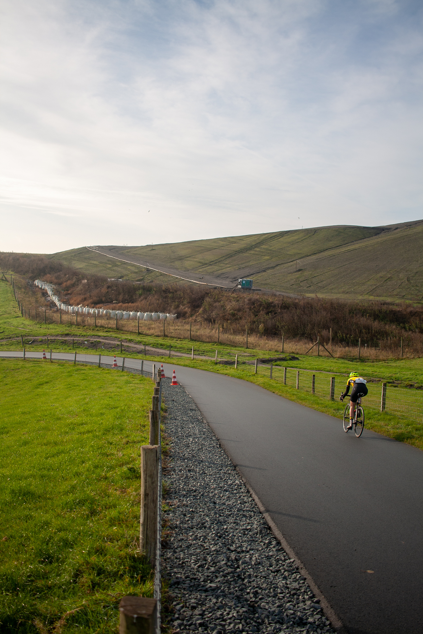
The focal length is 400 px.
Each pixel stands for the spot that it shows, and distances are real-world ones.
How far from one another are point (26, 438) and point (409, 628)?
892 cm

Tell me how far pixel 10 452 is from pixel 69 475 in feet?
8.72

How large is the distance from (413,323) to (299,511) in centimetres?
4171

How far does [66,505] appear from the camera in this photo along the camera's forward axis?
5.96 metres

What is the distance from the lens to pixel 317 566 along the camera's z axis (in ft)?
15.8

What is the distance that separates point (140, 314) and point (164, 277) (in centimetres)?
2868

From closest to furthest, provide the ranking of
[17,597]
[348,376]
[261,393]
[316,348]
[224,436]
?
[17,597], [224,436], [261,393], [348,376], [316,348]

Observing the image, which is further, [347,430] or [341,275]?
[341,275]

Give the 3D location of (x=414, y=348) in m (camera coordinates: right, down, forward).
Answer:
(18.04, 2.77, 35.16)

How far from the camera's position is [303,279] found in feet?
226

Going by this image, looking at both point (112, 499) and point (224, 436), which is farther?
point (224, 436)

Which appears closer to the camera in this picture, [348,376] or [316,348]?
[348,376]

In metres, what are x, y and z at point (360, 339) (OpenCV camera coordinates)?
(15.35, 2.27, 40.72)

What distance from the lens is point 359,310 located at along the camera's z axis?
45781mm

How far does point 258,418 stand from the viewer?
1285 cm

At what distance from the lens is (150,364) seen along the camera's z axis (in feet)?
91.9

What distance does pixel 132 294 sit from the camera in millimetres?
63906

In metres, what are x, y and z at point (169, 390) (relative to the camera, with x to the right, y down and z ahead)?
(-1.89, 3.29, 17.67)

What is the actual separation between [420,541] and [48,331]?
4279cm

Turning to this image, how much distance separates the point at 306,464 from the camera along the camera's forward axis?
8.45 m

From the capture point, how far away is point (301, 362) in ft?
97.7

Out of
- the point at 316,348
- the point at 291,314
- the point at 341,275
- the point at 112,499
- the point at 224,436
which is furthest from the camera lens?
the point at 341,275

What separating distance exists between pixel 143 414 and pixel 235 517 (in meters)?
6.67
